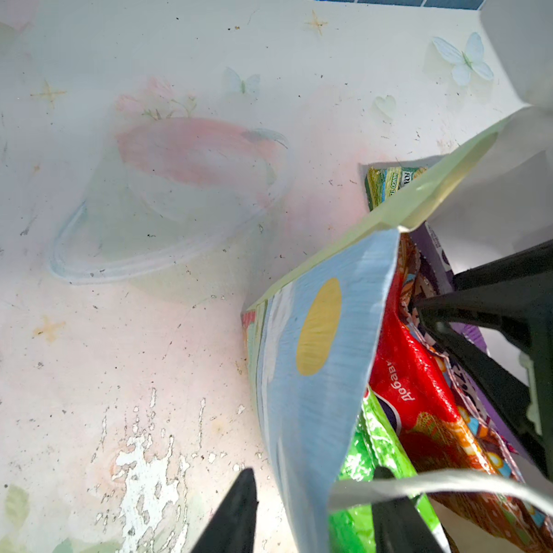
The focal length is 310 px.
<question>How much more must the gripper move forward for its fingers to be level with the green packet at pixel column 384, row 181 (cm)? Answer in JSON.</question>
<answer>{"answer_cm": 31.8}</answer>
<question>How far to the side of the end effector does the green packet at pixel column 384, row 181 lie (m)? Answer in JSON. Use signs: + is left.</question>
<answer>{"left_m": -0.083}</answer>
